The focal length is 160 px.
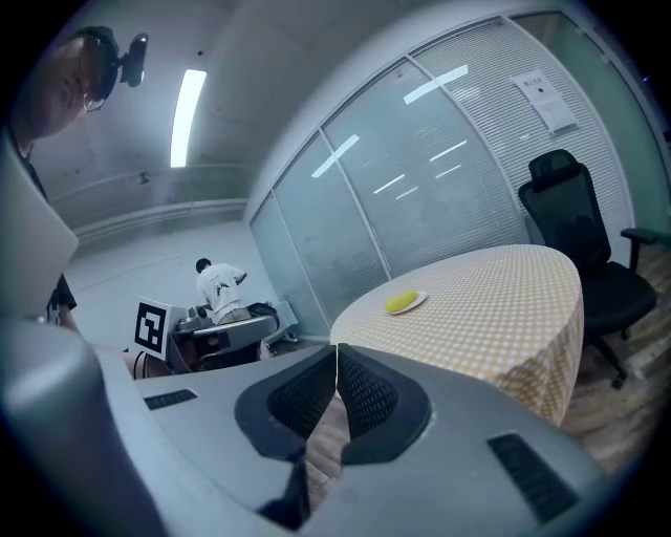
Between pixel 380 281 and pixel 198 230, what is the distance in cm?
309.3

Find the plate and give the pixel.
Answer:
[420,300]

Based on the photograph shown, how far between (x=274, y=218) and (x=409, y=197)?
182.8cm

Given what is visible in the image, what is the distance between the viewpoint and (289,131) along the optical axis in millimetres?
1501

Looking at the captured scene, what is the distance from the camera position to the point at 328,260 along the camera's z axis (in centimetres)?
173.5

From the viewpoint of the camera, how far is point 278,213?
2064 millimetres

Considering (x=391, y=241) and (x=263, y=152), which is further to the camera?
(x=263, y=152)

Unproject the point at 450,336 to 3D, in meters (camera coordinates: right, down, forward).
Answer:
(0.253, 0.151, 0.295)

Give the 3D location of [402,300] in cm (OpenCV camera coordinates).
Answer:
(23.6, 11.6, 54.9)

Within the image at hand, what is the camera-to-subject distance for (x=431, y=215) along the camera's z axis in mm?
1000

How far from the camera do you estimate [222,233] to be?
2.49 m

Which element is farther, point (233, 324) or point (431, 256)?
point (431, 256)

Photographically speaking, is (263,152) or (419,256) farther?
(263,152)

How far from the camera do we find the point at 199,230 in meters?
2.27

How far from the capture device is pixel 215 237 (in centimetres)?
241.1

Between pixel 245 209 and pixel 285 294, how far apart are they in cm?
176.9

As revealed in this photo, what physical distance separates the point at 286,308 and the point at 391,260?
76.36 inches

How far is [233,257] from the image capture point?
2.53 meters
